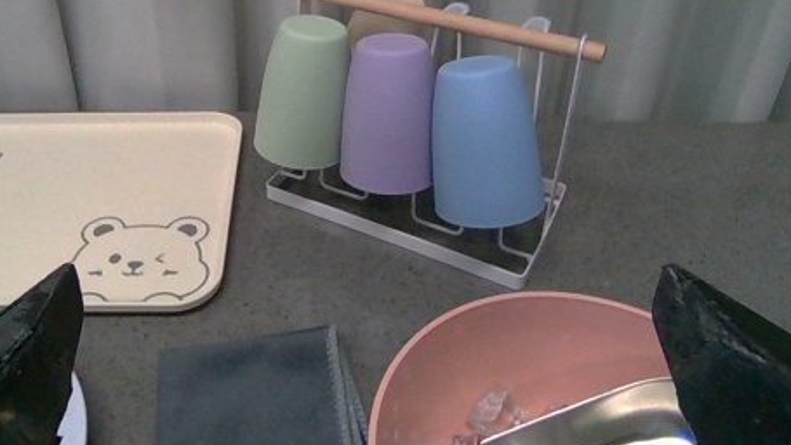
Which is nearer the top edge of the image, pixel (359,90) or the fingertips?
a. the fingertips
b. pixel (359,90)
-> b.
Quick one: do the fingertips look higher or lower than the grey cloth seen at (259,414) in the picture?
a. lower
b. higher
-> b.
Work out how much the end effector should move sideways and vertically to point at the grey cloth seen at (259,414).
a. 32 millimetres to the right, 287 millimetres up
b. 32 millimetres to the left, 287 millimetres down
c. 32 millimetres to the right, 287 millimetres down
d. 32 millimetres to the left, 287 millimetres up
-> b.
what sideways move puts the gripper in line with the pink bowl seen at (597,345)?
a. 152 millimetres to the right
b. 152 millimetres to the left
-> a.
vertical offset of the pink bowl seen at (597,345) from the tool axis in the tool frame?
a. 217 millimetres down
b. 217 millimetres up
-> a.
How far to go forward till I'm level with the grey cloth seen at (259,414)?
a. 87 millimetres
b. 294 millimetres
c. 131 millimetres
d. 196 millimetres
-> d.
